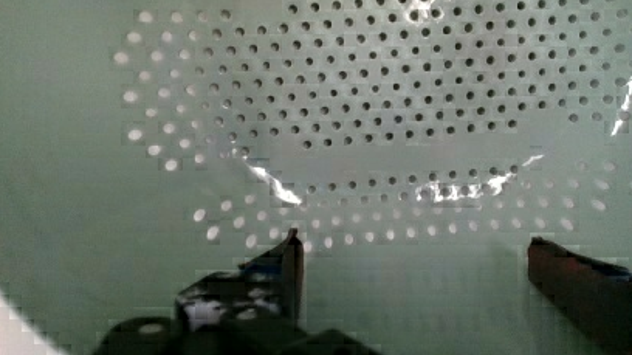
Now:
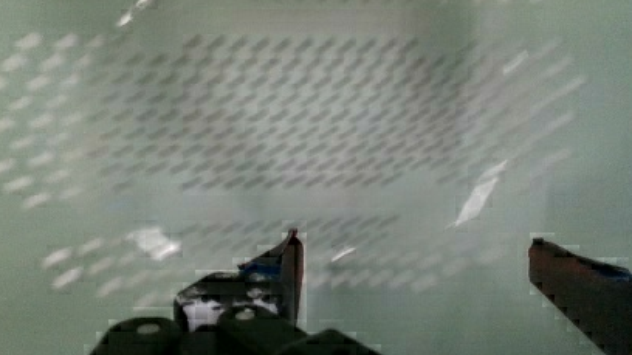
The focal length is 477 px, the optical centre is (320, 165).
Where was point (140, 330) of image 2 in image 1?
on the gripper
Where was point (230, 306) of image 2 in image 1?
on the gripper
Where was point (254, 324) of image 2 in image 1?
on the gripper
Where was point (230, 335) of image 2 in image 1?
on the gripper
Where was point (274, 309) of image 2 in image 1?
on the gripper
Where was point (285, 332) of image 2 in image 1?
on the gripper
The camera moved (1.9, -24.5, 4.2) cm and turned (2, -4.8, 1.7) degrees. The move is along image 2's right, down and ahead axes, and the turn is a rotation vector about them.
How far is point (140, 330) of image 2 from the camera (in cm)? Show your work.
Same point in image 1: it moves with the camera, so can't triangulate
Estimated depth ≈ 9.6 cm
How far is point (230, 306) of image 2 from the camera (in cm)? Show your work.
Same point in image 1: it moves with the camera, so can't triangulate
Estimated depth ≈ 10.7 cm
